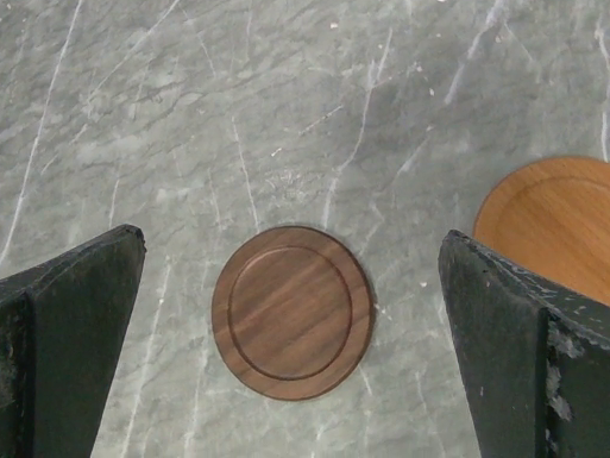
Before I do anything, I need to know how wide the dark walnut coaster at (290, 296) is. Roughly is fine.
9 centimeters
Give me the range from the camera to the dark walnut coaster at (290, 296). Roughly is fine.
27 centimeters
